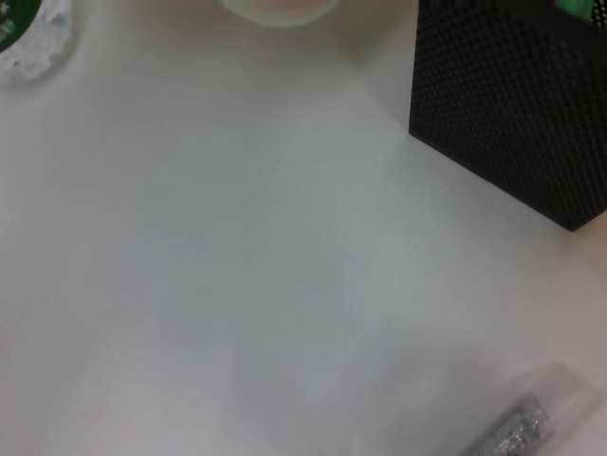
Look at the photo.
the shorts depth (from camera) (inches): no shorts in view
pen holder position in the image: x=512, y=105
